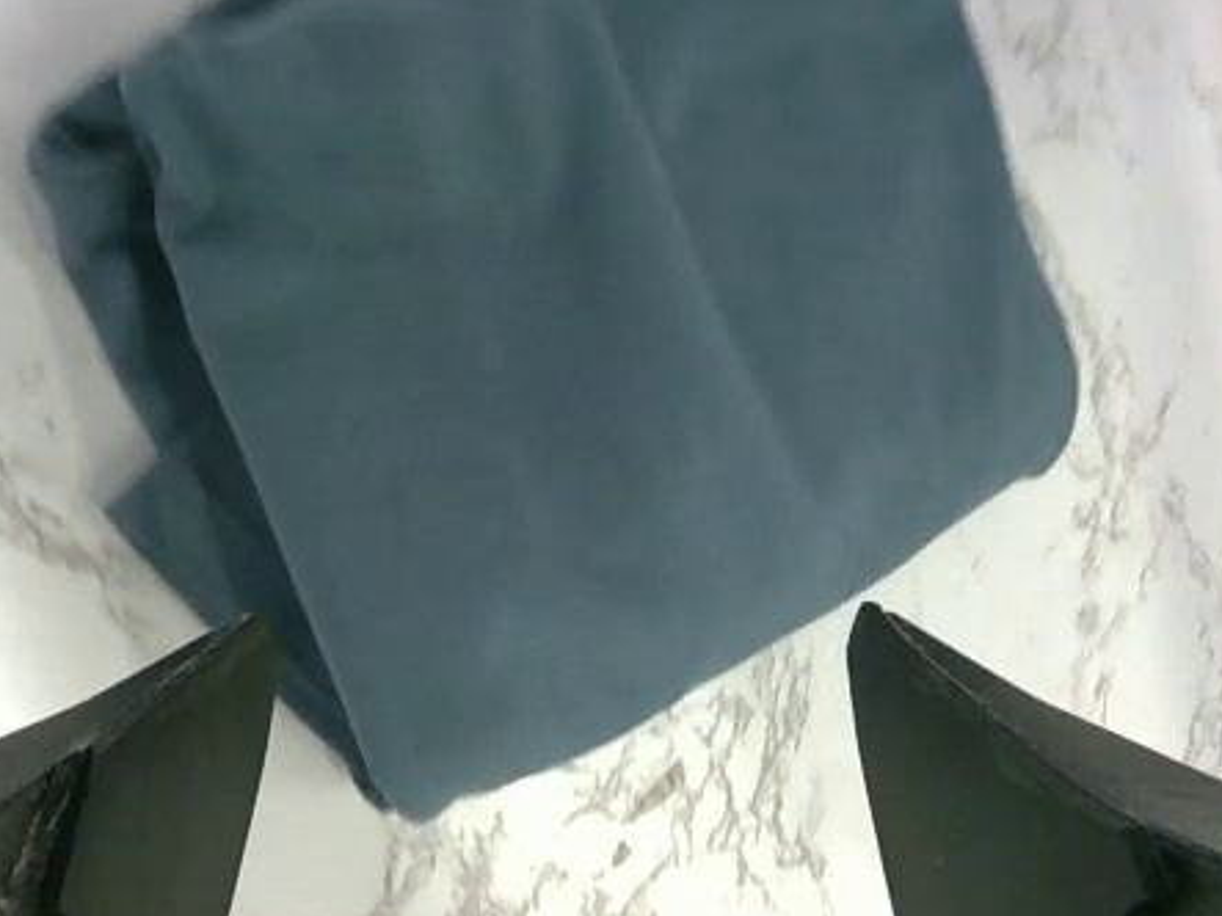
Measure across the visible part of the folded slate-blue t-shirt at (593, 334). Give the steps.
Actual size ≈ 25.1 cm
Opposite edges: (143, 422), (1032, 249)
Size in the image = sqrt((1032 - 143)^2 + (422 - 249)^2) = 906 px
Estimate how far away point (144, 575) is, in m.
0.260
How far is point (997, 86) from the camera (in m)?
0.354
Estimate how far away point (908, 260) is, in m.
0.297
